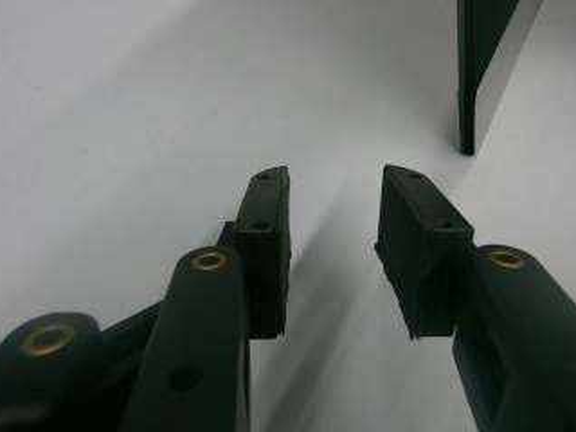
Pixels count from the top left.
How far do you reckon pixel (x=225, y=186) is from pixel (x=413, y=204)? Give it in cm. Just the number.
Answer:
7.0
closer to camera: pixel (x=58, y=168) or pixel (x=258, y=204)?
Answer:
pixel (x=258, y=204)
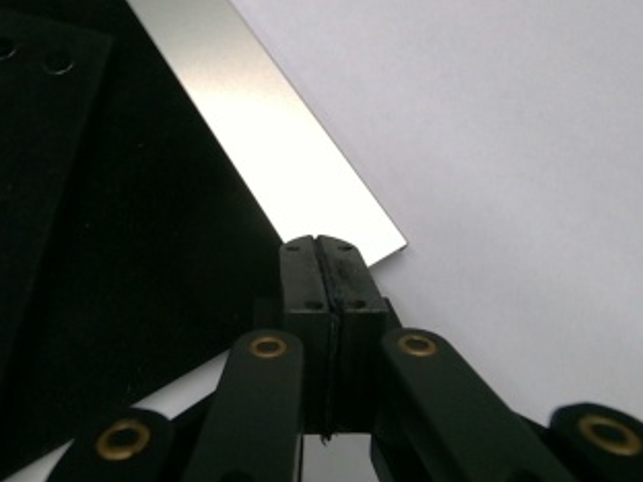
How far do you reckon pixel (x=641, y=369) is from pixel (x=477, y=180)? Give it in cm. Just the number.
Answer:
6.9
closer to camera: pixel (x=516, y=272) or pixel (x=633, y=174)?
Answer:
pixel (x=516, y=272)
